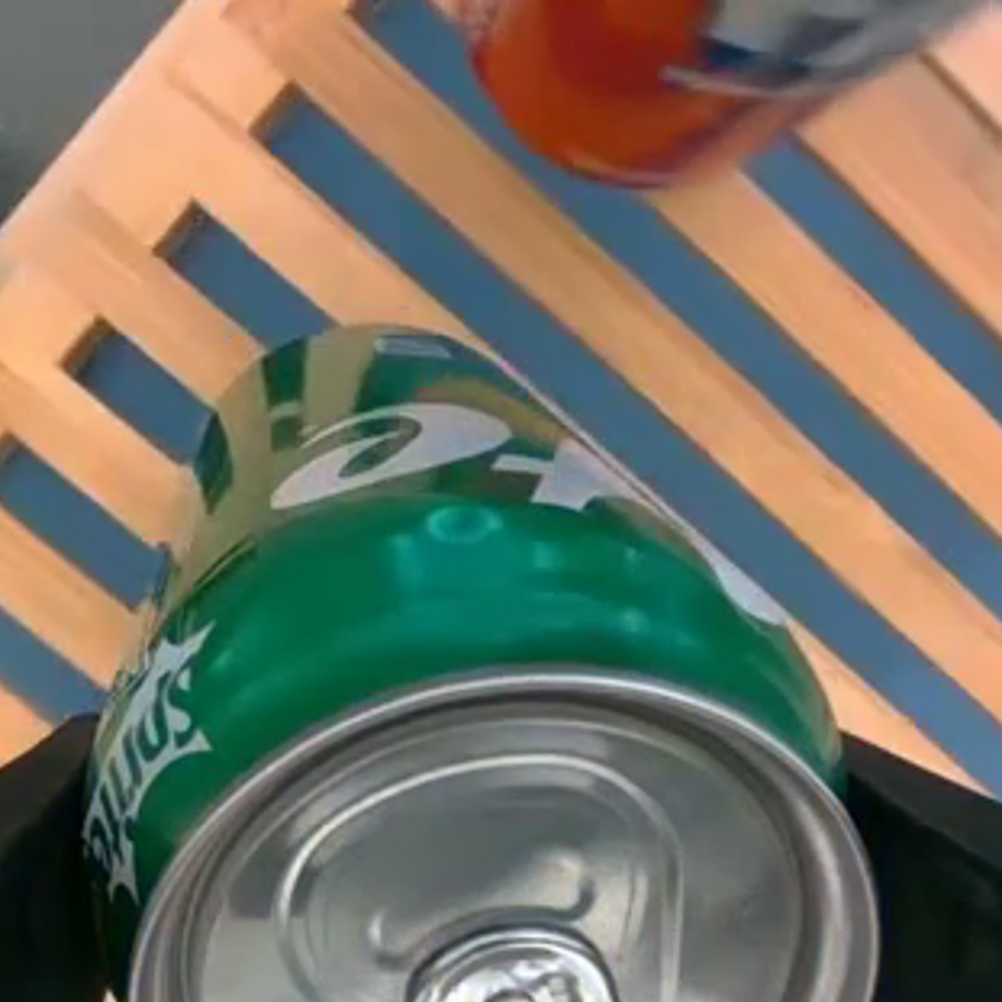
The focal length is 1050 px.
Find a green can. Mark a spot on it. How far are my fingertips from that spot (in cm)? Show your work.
Where the fingertips would meet: at (454, 773), depth ~ 11.0 cm
Green can: at (478, 803), depth ~ 7.7 cm
Ahead = object depth - fingertip depth = 7.7 - 11.0 = -3.3 cm
Right of the fingertips ~ -0.1 cm
Down from the fingertips ~ -0.3 cm
Straight-line distance = sqrt(ahead**2 + right**2 + down**2) = sqrt((-3.3)**2 + (-0.1)**2 + (-0.3)**2) = 3.3 cm
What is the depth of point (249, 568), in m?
0.086
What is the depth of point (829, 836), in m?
0.078
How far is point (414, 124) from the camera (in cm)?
18.9
